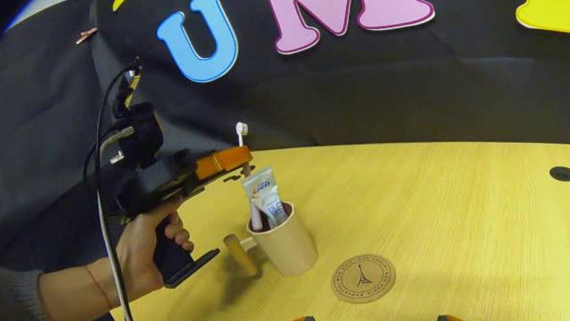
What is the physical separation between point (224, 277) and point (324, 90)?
0.54 meters

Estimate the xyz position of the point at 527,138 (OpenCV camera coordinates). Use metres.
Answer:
(0.513, -0.080, 0.450)

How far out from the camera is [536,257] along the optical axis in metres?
0.22

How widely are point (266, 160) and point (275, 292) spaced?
0.63 m

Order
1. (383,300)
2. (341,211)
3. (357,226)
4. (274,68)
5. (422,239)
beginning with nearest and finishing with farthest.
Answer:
(383,300) → (422,239) → (357,226) → (341,211) → (274,68)

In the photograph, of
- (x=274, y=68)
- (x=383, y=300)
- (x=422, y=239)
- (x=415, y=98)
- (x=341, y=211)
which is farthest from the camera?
(x=274, y=68)

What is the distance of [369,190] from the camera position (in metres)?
0.54

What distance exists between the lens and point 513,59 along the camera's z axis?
0.38 meters

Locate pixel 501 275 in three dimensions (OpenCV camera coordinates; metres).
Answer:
(0.241, 0.147, 0.227)

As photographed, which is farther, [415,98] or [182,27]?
[182,27]

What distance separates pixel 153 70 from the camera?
96.9 centimetres

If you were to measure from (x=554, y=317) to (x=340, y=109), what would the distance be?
0.68m

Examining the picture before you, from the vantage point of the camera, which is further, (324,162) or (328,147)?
(328,147)

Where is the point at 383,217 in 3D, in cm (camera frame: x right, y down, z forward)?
(16.0, 10.6, 43.6)

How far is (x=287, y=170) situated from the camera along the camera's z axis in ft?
2.62

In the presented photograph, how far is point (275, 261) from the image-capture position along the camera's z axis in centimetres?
38.6

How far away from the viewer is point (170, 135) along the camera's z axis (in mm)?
1116

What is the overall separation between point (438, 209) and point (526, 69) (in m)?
0.37

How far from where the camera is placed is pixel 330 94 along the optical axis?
70.2 cm

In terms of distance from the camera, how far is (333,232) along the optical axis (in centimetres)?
45.4

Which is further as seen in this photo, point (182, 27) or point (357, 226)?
point (182, 27)

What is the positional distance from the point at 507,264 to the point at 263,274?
35.9 cm

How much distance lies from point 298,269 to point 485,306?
0.859 feet
